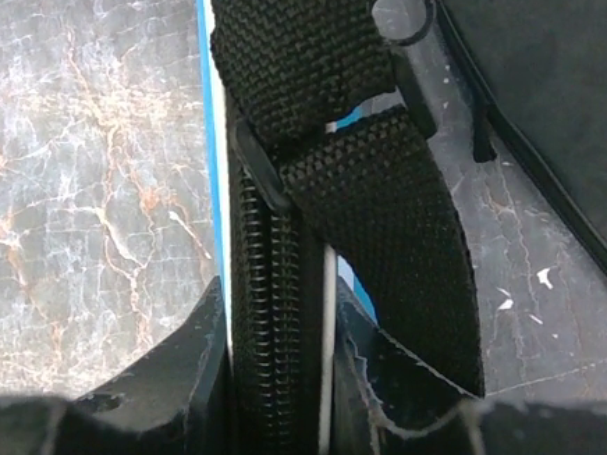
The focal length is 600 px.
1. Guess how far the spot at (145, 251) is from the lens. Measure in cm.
32.1
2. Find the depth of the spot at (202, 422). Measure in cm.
7.9
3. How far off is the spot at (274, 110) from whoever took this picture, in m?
0.080
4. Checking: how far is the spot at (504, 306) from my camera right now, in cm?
32.1
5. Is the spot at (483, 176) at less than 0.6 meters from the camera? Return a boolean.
True
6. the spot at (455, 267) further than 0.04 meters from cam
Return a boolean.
True
